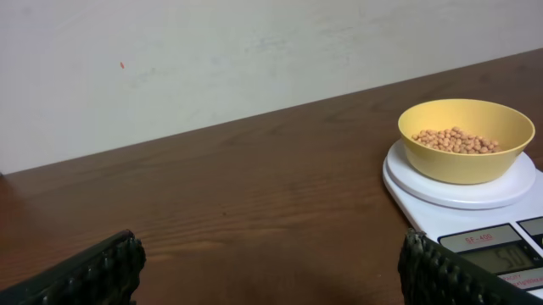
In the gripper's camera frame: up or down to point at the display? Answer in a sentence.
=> The answer is down.
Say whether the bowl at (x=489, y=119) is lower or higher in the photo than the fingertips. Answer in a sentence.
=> The bowl at (x=489, y=119) is higher in the photo.
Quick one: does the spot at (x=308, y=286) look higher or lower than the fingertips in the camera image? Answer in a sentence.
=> In the camera image, the spot at (x=308, y=286) appears lower than the fingertips.
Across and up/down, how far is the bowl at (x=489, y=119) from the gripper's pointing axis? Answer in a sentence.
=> To line the gripper up with the bowl at (x=489, y=119) in its own frame, it should move 9.4 in right and 1.1 in down.
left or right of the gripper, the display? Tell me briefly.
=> Should be right.
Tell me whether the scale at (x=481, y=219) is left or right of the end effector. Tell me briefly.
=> Right, as far as I can tell.
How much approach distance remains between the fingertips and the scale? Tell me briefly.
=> About 5.3 in, forward only.
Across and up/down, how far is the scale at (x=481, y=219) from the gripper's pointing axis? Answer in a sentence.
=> The gripper should go 7.8 in right and 3.8 in down.
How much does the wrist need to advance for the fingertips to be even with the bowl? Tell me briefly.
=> Something like 8.6 in.
